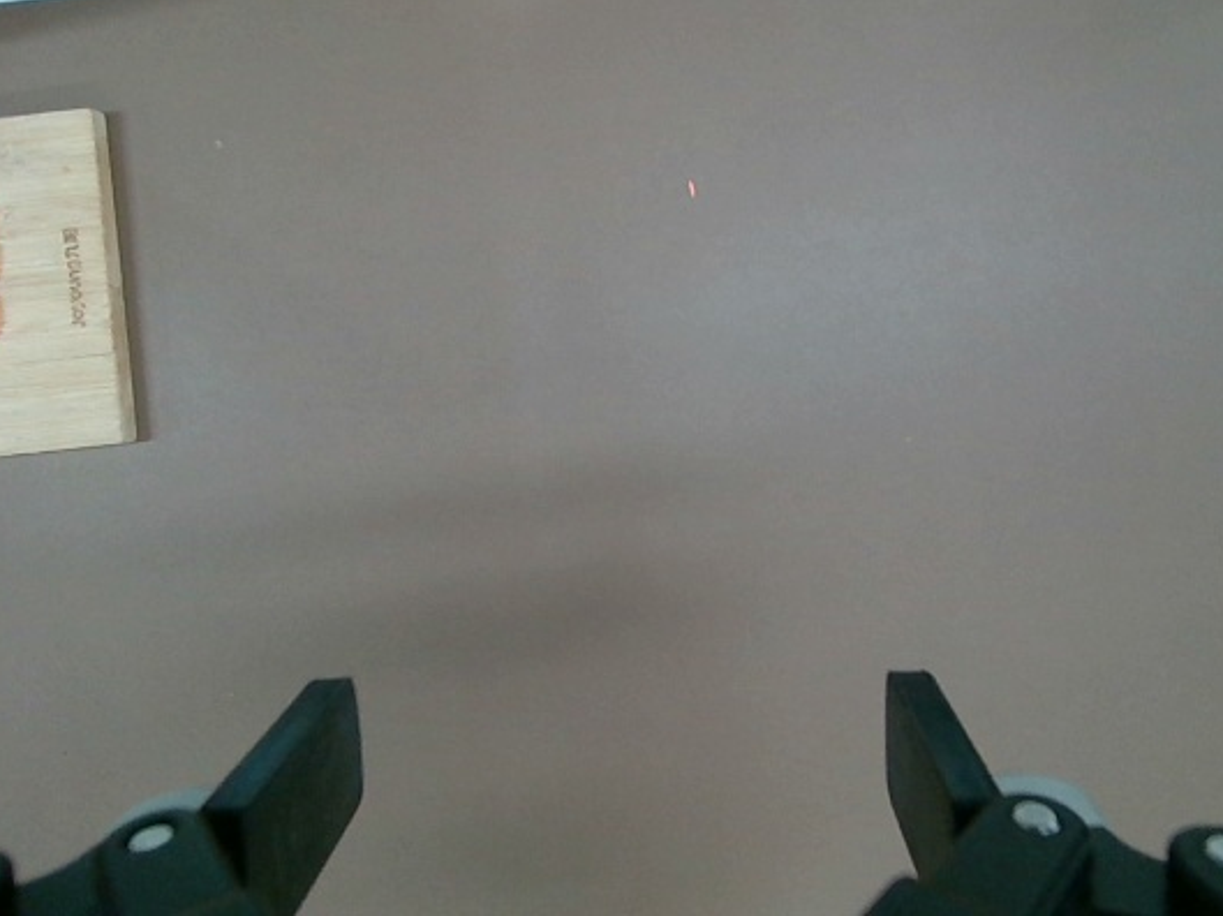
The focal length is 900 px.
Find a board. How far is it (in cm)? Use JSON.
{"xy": [47, 385], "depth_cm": 62.0}
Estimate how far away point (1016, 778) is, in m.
0.62
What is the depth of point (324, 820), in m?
0.13
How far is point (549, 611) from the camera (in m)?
0.63
